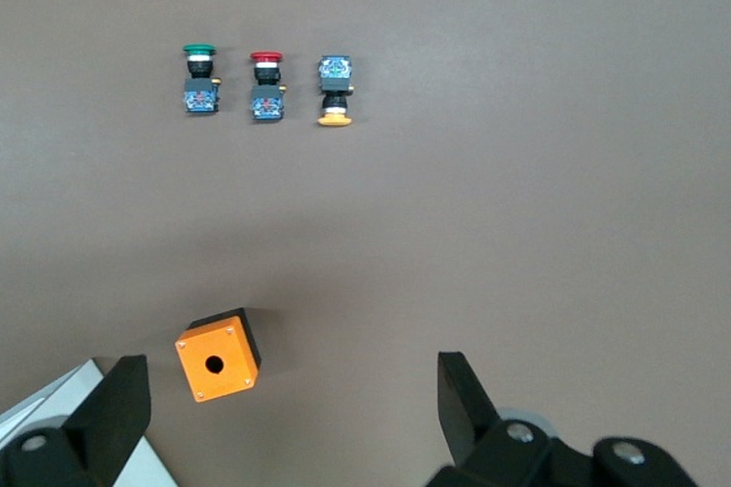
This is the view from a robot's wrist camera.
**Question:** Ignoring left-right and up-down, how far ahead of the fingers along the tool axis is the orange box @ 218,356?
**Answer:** 15.4 inches along the approach axis.

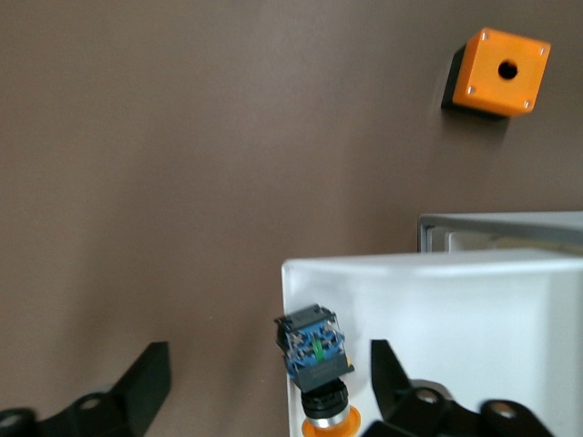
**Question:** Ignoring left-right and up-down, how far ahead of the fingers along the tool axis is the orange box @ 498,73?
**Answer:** 9.6 inches along the approach axis.

